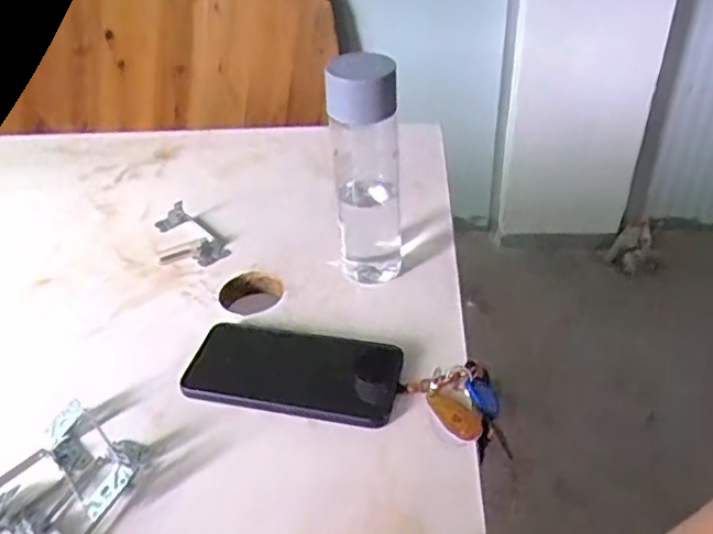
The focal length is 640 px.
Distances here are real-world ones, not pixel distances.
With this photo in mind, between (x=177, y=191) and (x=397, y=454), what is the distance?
1.384ft

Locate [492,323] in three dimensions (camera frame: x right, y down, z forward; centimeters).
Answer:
(34.2, 14.3, 161.4)

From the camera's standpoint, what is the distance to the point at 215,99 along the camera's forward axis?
1.53 metres

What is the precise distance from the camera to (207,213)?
0.68 m

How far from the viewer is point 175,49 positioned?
4.795 feet

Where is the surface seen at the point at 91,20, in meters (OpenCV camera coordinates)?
(-0.575, -0.537, 1.396)

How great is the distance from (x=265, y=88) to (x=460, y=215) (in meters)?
0.61

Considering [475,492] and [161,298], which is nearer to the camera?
[475,492]

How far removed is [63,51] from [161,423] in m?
1.23

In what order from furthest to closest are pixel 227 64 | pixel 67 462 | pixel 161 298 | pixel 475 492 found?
1. pixel 227 64
2. pixel 161 298
3. pixel 67 462
4. pixel 475 492

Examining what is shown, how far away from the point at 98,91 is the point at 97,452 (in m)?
1.22

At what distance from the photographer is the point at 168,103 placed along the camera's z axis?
150.8 cm

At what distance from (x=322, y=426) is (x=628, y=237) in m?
1.28

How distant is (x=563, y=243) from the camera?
1.50m

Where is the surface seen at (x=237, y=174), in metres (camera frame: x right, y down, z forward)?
(-0.135, -0.105, 0.724)

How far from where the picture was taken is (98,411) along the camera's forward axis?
0.49 m

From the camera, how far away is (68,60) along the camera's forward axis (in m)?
1.45

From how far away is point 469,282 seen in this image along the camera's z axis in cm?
155.5

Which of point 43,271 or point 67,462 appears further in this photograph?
point 43,271

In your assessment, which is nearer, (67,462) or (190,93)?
(67,462)

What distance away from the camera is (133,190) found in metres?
0.76

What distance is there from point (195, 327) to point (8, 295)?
0.680ft

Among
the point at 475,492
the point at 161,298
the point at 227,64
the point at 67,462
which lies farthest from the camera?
the point at 227,64
